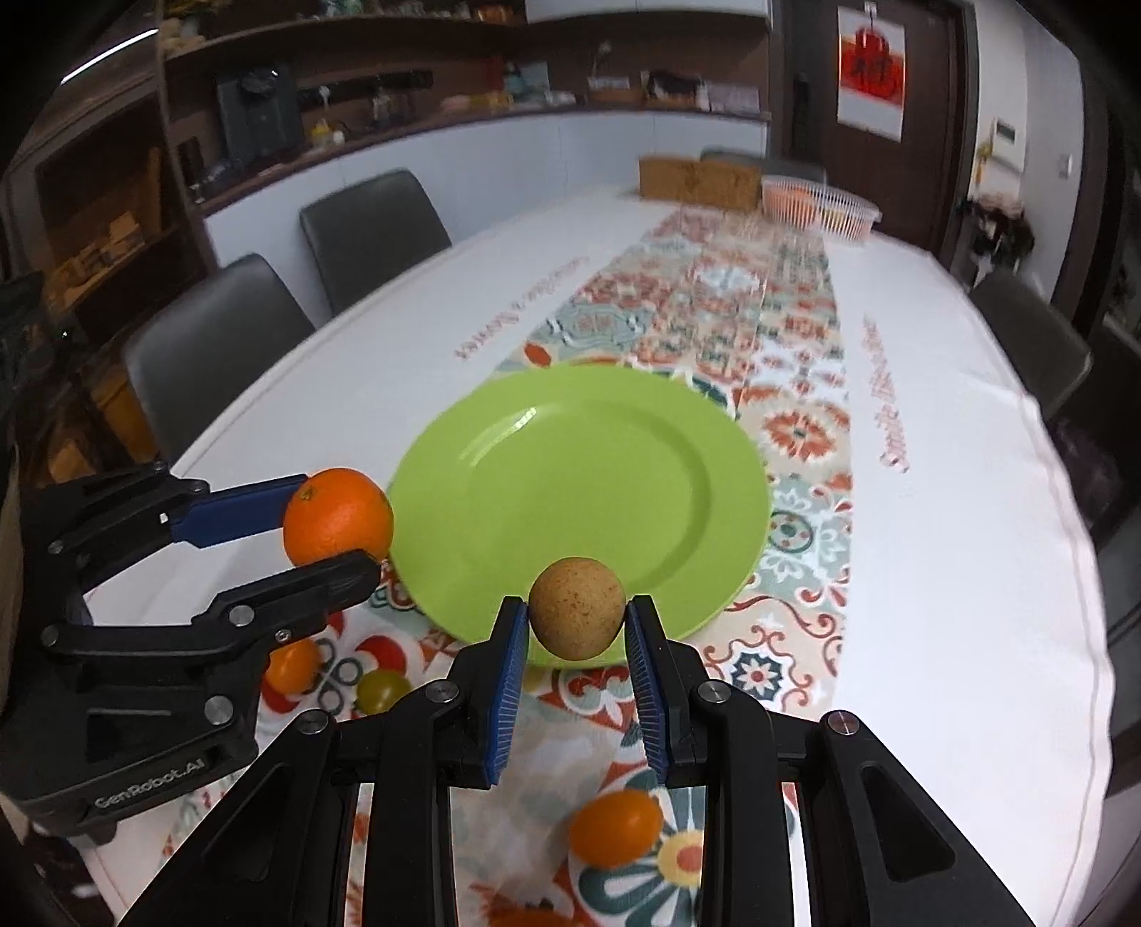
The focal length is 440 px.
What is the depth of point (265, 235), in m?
0.68
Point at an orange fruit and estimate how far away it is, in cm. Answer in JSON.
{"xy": [615, 827], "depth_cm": 12.6}
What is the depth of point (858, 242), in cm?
65.5
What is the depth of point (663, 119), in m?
1.30
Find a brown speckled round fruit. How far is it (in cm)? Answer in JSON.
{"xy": [577, 607], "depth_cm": 11.5}
